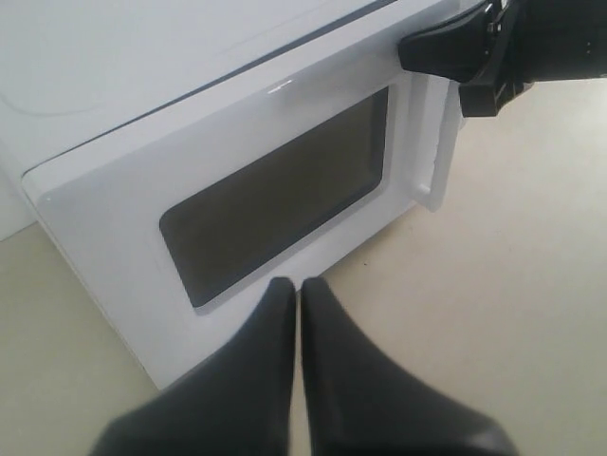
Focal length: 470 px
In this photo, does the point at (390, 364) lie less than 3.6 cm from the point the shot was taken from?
no
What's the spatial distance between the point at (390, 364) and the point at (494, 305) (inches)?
17.2 in or so.
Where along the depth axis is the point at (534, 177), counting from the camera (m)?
About 0.588 m from the camera.
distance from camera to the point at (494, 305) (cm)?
46.6 cm or so.
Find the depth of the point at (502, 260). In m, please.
It's 0.503 m away.
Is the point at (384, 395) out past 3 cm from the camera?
yes
